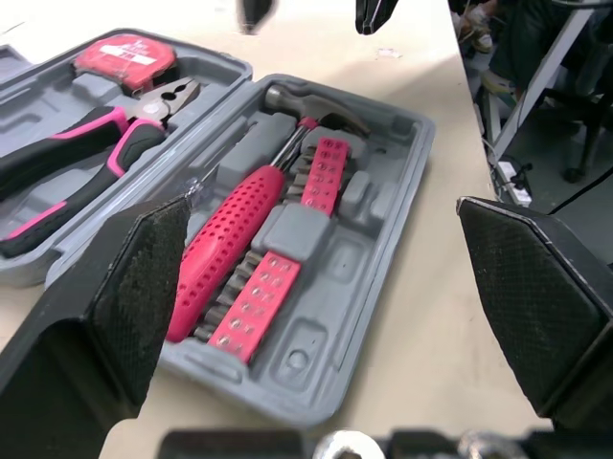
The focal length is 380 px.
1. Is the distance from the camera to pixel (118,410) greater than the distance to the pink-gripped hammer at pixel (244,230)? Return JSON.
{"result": false}
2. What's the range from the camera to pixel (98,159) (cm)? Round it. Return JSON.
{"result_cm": 20}
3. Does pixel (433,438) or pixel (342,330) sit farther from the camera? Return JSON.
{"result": "pixel (342,330)"}
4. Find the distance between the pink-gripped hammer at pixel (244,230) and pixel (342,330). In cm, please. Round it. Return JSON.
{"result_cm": 6}
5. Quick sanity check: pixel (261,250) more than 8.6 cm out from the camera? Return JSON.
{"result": true}
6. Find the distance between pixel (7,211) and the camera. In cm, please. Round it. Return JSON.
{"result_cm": 17}
